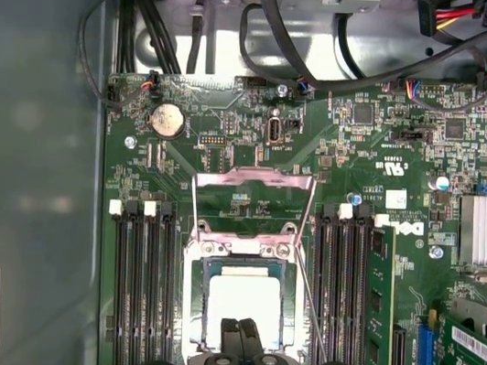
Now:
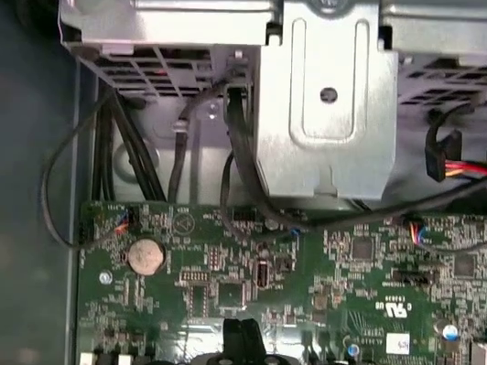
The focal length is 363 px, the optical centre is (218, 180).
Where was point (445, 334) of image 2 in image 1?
[439, 186]
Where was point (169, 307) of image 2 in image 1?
[189, 169]
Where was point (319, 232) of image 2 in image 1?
[324, 97]
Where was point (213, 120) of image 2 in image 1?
[227, 5]
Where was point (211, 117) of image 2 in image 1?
[225, 2]
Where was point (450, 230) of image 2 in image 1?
[442, 97]
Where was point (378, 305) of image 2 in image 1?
[378, 165]
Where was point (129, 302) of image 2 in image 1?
[152, 164]
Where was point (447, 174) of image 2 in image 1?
[438, 27]
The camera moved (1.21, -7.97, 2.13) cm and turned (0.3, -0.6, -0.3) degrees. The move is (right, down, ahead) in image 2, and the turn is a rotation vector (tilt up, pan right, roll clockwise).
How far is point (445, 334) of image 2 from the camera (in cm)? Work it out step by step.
Same point in image 1: (439, 186)
Lens distortion: small
Without the rotation = (439, 186) rotated by (-0.3, 0.6, 0.3) degrees = (444, 189)
Parallax in y = 189 - 334 = -145 px
Pixels from centre = 189 - 180 = 9 px
Depth = (focal length · move down - pixels from centre · move ahead) / parallax = (363 · (-7.97) - 9 · 2.13) / (-145) = (-2893.11 - 19.17) / (-145) = -2912.28 / (-145) = 20.1 cm
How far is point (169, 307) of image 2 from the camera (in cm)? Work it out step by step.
Same point in image 1: (189, 169)
Lens distortion: small
Without the rotation = (189, 169) rotated by (-0.3, 0.6, 0.3) degrees = (193, 171)
Parallax in y = 171 - 307 = -136 px
Pixels from centre = 171 - 180 = -9 px
Depth = (focal length · move down - pixels from centre · move ahead) / parallax = (363 · (-7.97) - (-9) · 2.13) / (-136) = (-2893.11 - (-19.17)) / (-136) = -2873.94 / (-136) = 21.1 cm
